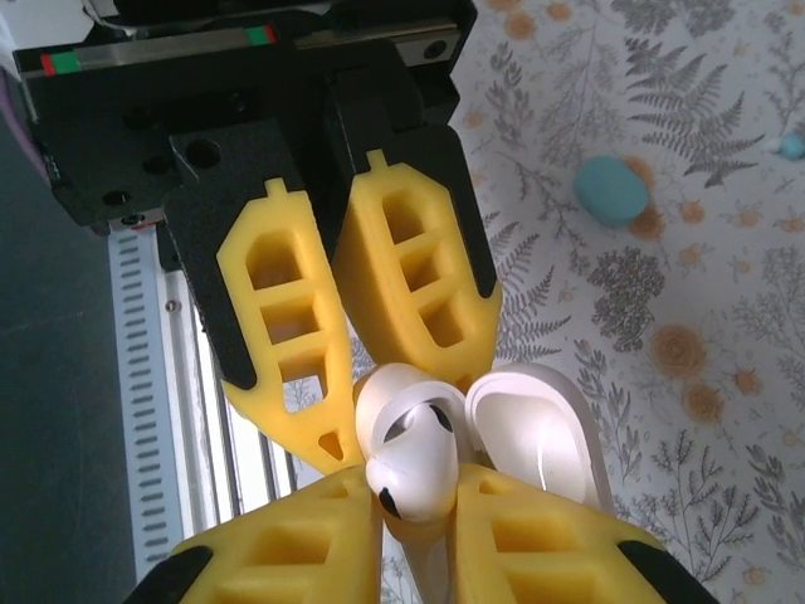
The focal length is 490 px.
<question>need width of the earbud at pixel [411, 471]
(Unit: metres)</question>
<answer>0.015 m</answer>
